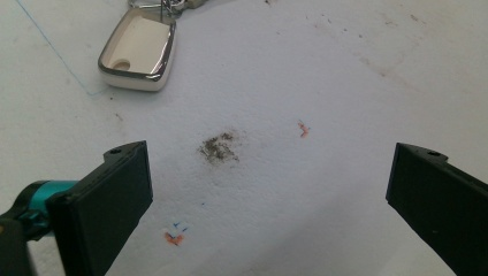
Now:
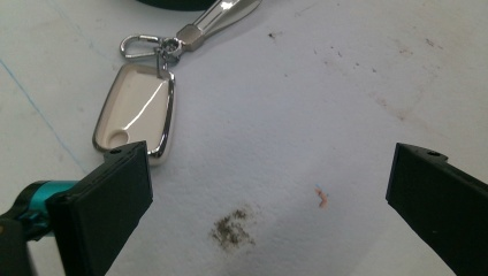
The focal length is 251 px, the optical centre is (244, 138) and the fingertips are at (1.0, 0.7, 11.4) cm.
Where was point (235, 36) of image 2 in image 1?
[234, 0]
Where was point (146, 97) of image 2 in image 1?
[149, 36]
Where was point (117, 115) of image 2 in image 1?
[122, 48]
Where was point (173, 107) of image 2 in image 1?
[172, 44]
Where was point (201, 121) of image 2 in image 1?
[198, 62]
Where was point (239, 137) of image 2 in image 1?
[232, 77]
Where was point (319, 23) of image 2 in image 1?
out of view
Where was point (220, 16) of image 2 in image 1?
out of view
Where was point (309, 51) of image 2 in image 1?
[301, 16]
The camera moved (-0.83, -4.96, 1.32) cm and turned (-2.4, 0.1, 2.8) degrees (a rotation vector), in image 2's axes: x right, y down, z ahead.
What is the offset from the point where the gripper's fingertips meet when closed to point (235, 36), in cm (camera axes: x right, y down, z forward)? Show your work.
Same point in image 1: (234, 0)
Lens distortion: small
With the camera's turn undone = (234, 0) rotated by (2.4, -0.1, -2.8) degrees = (226, -13)
Disparity in y = -13 - 36 = -49 px
Pixels from centre = -13 - 138 = -151 px
Depth = (focal length * move down - pixels from centre * move ahead) / disparity = (251 * (-4.96) - (-151) * 1.32) / (-49) = (-1244.96 - (-199.32)) / (-49) = -1045.64 / (-49) = 21.3 cm
Right of the camera = (x - centre x) * depth / focal length = (235 - 244) * 21.3 / 251 = -0.8 cm
Down from the camera = (y - centre y) * depth / focal length = (36 - 138) * 21.3 / 251 = -8.7 cm
From the fingertips = (right, down, depth) - fingertips = (-0.8, -8.7, 21.3) - (1.0, 0.7, 11.4) = (-1.8, -9.4, 9.9) cm
Between the fingers? no
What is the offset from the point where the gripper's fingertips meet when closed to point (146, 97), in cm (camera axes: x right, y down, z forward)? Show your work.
Same point in image 1: (149, 36)
Lens distortion: small
With the camera's turn undone = (149, 36) rotated by (2.4, -0.1, -2.8) degrees = (142, 28)
Disparity in y = 28 - 97 = -69 px
Pixels from centre = 28 - 138 = -110 px
Depth = (focal length * move down - pixels from centre * move ahead) / disparity = (251 * (-4.96) - (-110) * 1.32) / (-69) = (-1244.96 - (-145.2)) / (-69) = -1099.76 / (-69) = 15.9 cm
Right of the camera = (x - centre x) * depth / focal length = (146 - 244) * 15.9 / 251 = -6.2 cm
Down from the camera = (y - centre y) * depth / focal length = (97 - 138) * 15.9 / 251 = -2.6 cm
From the fingertips = (right, down, depth) - fingertips = (-6.2, -2.6, 15.9) - (1.0, 0.7, 11.4) = (-7.2, -3.3, 4.5) cm
Between the fingers? no
